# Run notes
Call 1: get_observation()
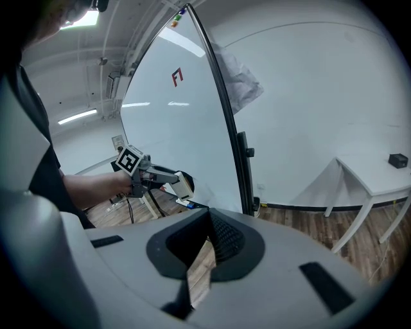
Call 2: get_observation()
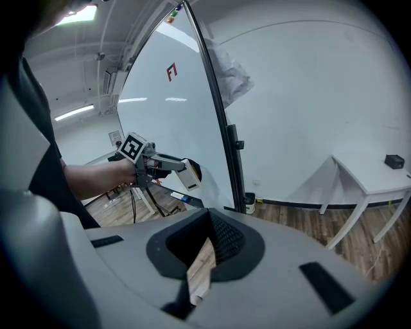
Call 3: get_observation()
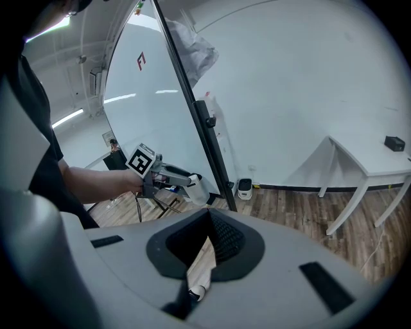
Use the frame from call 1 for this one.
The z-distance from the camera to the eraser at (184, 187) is 13 inches.
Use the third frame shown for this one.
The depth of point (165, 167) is 12 inches.
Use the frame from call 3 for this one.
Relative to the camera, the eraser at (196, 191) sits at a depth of 13 inches.
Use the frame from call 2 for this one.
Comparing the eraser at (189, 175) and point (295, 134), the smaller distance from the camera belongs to the eraser at (189, 175).
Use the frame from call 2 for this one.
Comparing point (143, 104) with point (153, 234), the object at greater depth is point (143, 104).
